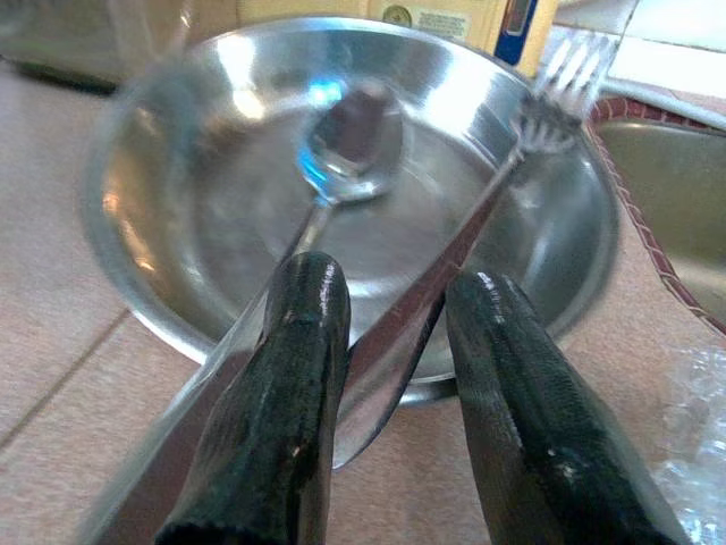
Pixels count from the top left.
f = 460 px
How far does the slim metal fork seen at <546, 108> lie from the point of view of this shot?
around 0.168 meters
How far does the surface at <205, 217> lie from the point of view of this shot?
around 0.169 meters
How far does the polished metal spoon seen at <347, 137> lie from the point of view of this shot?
around 0.188 meters
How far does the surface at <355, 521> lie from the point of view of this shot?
around 0.104 meters
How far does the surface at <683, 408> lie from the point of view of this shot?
around 0.141 meters
